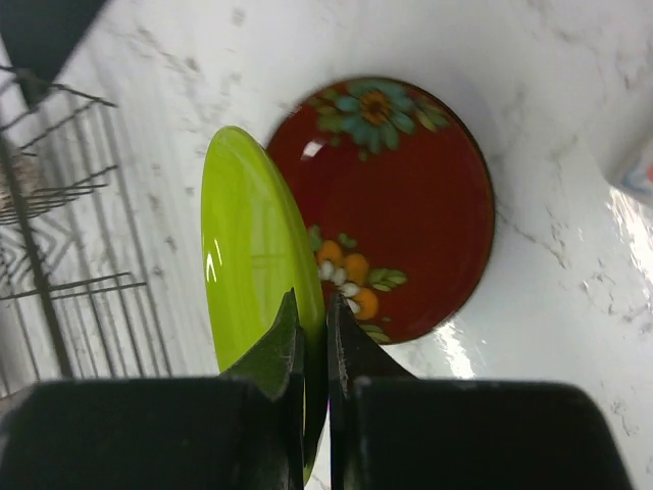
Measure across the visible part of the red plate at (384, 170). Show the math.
Physical size ≈ 14.5 cm
Edge pixels: (346, 80), (441, 320)
Size in the image = √((441 - 346)² + (320 - 80)²) = 258 px
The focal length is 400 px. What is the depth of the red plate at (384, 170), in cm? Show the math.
Distance = focal length · physical size / size in the image = 400 · 14.5 / 258 = 22.5 cm
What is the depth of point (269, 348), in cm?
9.2
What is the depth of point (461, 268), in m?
0.214
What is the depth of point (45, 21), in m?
0.403
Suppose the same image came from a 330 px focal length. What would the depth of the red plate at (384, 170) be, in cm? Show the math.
Distance = focal length · physical size / size in the image = 330 · 14.5 / 258 = 18.5 cm
